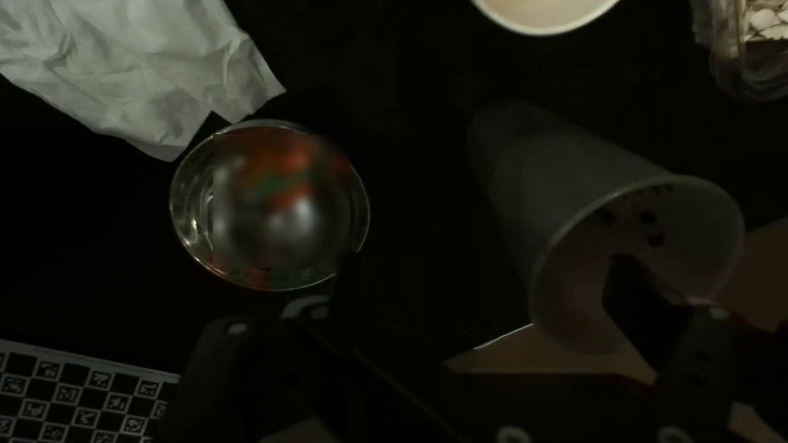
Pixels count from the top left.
Q: Does the small metal bowl at column 271, row 203 fit in 8 inches of space side to side? Write 1 for yes and 0 for no.
A: 1
Q: Is the tall cup at column 541, row 178 or the small metal bowl at column 271, row 203 the nearer one?
A: The tall cup.
Q: what's the real distance the tall cup at column 541, row 178 to the small metal bowl at column 271, row 203
I need it in inches.
A: 7.3 inches.
